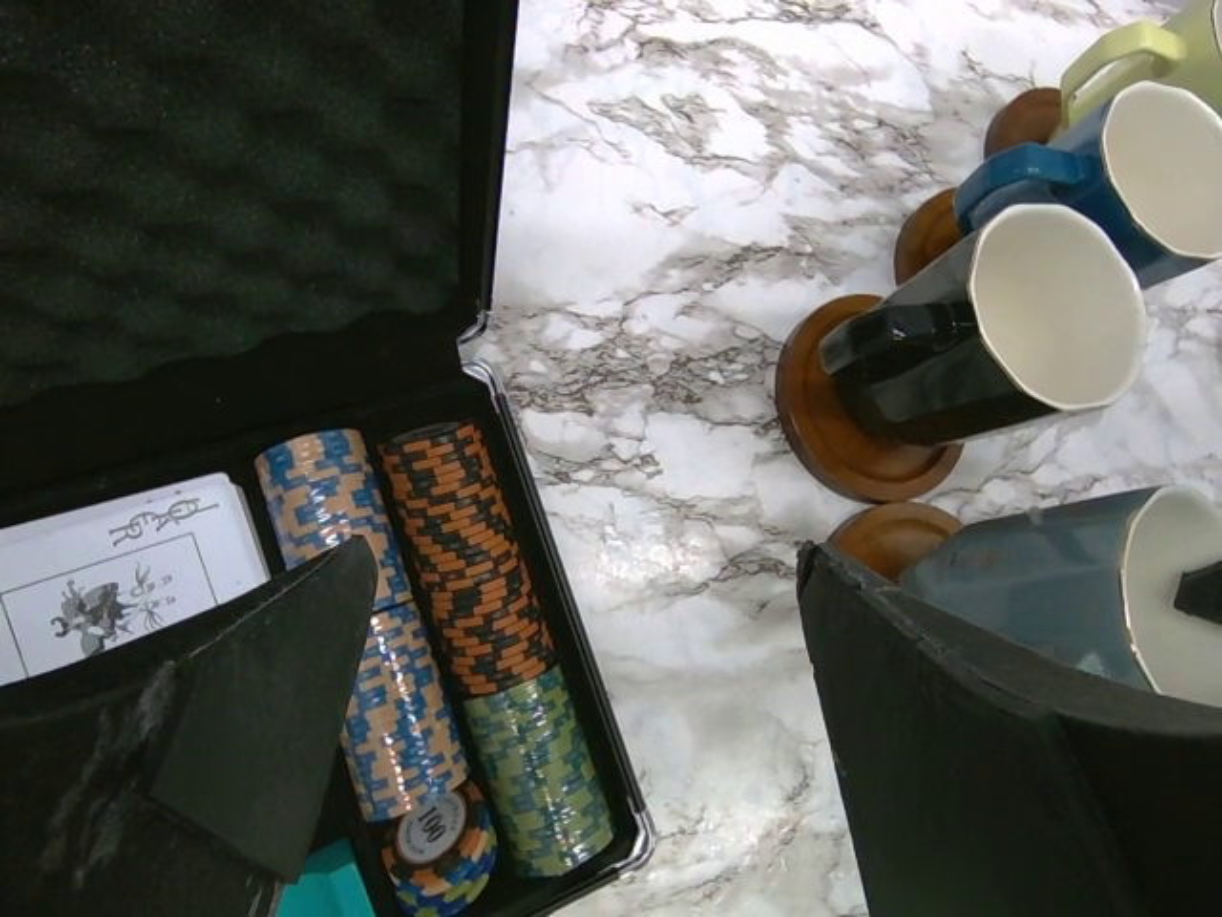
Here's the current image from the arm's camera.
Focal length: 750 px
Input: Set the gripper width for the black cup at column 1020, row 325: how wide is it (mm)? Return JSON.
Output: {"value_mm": 72}
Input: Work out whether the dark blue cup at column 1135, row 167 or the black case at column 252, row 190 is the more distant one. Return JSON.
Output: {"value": "dark blue cup"}
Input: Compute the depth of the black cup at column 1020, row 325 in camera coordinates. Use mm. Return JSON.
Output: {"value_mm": 282}
